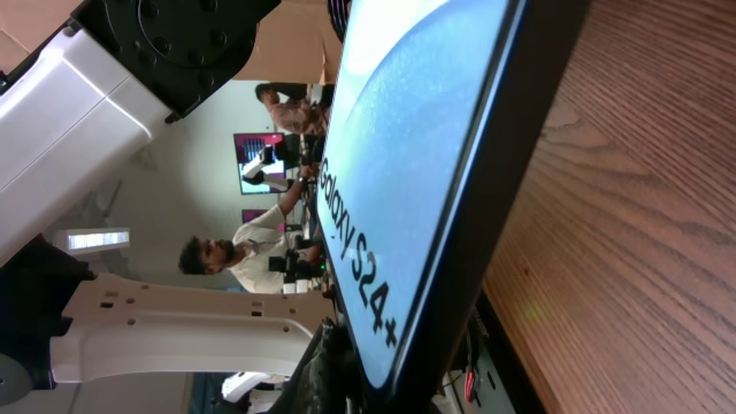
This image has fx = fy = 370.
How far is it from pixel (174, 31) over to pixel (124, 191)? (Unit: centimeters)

Roughly 401.2 centimetres.

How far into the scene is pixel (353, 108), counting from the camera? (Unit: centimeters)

Approximately 8.5 centimetres.

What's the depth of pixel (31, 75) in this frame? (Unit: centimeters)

17.4 centimetres, roughly.

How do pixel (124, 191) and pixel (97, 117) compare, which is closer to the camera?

Pixel (97, 117) is closest.

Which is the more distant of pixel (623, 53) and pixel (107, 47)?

Pixel (623, 53), I'd say.

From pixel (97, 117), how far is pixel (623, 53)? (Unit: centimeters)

Looks like 29.3 centimetres.

